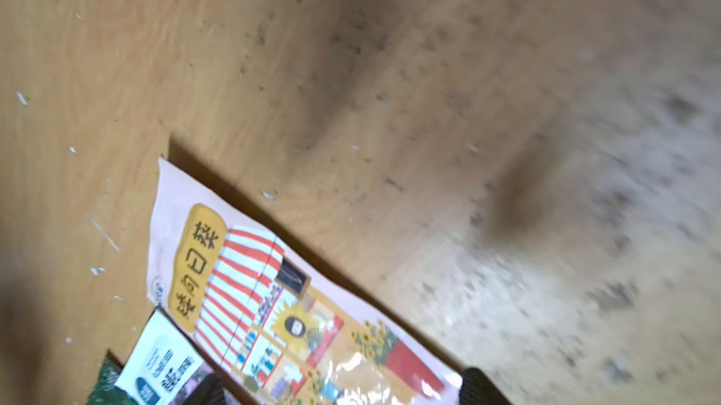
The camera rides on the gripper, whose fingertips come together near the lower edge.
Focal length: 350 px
Along the approach axis only, how far from the fingertips to the orange packet at <298, 329>?
around 0.062 m

Looking at the gripper, is the orange packet at <298, 329> off to its left or its right?
left

